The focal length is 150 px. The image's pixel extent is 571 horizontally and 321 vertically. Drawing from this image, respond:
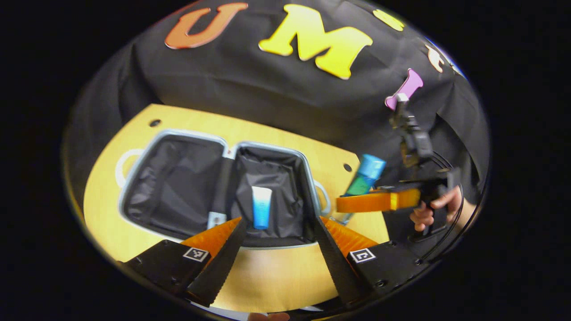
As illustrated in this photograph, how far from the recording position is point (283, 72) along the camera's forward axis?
0.367 m

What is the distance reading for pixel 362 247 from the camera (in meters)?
0.076

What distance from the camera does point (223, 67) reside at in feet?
1.065

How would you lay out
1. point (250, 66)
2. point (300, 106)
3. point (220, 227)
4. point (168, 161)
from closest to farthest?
point (220, 227) → point (168, 161) → point (250, 66) → point (300, 106)

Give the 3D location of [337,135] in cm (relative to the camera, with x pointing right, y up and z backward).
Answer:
(23.7, 13.6, -60.8)

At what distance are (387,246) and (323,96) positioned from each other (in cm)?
51.0

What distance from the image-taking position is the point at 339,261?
6.7 centimetres

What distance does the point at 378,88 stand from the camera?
15.03 inches

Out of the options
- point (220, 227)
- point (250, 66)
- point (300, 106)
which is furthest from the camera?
point (300, 106)

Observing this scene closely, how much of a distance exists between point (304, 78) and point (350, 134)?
0.368m

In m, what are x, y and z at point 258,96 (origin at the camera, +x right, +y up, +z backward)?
(-0.092, 0.260, -0.437)

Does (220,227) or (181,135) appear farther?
(181,135)

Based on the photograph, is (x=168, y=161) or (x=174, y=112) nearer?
(x=168, y=161)

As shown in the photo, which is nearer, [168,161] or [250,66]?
[168,161]

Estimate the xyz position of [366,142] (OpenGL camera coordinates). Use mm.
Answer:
(424, 114, -641)

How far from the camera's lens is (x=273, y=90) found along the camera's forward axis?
0.422 m

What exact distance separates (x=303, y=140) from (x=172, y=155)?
516mm

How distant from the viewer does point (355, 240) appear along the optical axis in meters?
0.088

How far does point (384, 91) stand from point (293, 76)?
367 millimetres

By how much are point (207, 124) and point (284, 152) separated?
0.347 metres

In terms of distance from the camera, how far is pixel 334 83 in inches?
15.51

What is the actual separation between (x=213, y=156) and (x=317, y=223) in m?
0.259

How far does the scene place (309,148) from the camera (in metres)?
0.619
